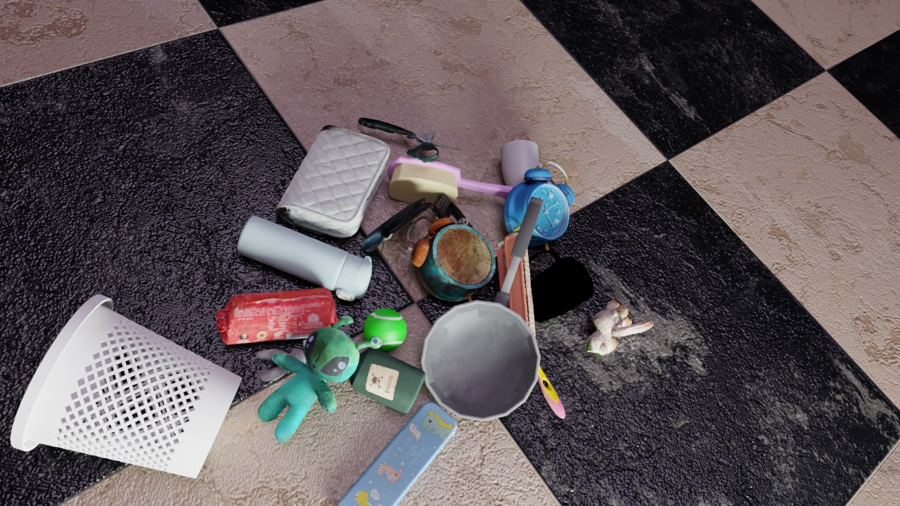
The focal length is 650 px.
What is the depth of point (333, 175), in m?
1.050
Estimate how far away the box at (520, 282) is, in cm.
105.4
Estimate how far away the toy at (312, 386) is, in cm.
89.9
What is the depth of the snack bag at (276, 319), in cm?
94.1
